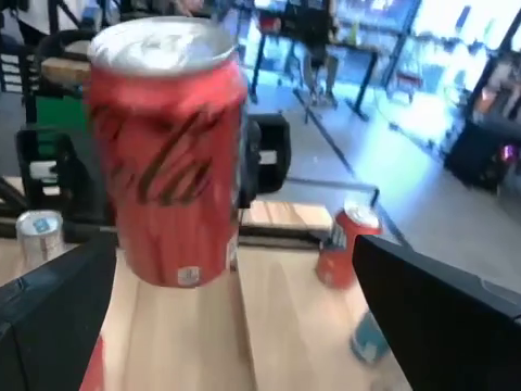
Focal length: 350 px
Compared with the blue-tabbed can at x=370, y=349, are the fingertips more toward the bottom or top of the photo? top
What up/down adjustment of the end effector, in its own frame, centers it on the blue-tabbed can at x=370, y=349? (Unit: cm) down 26.3 cm
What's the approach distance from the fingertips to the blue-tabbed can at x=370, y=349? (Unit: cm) 22.6 cm
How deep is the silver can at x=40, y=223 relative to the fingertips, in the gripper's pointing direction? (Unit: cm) 29.2 cm
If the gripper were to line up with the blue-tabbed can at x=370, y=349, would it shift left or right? right
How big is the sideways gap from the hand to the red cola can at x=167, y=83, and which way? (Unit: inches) left 1.0 in
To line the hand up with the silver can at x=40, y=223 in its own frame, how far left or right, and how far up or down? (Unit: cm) left 21.8 cm; down 13.1 cm
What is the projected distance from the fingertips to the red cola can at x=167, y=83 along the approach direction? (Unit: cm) 2.8 cm
